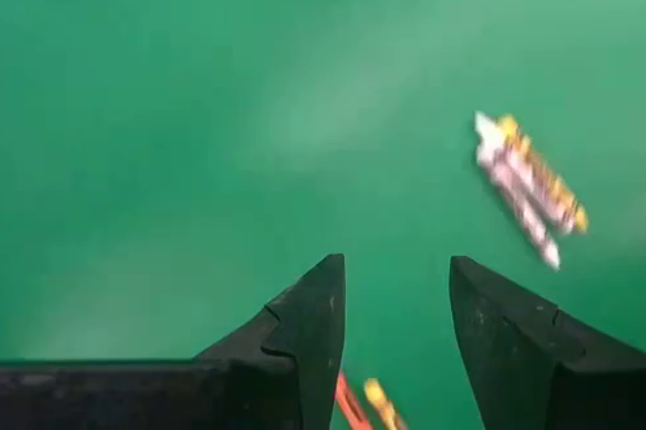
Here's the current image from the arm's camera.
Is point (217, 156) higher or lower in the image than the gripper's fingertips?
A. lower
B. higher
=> B
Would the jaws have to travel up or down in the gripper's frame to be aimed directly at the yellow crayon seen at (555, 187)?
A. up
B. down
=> B
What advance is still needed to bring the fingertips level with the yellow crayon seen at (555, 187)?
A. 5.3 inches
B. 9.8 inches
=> A
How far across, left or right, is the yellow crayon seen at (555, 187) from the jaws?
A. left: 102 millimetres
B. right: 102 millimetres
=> B
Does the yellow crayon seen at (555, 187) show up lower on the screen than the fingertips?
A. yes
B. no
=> B
